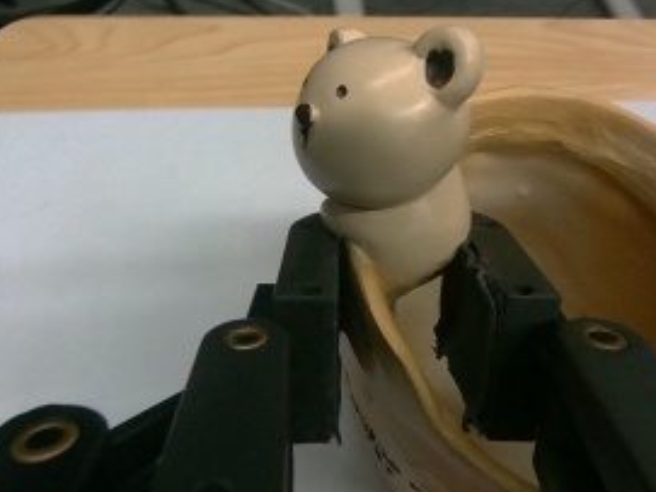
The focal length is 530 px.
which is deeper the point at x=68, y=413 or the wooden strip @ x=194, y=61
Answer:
wooden strip @ x=194, y=61
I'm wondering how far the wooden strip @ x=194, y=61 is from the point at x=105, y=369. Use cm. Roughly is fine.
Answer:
18
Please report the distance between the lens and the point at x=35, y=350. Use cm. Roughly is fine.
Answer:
17
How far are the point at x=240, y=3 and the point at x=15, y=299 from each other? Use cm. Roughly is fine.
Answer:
127
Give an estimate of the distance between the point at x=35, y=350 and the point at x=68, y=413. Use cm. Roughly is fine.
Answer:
12
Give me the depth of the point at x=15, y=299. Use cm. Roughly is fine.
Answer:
18
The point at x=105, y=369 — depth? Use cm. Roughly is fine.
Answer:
17
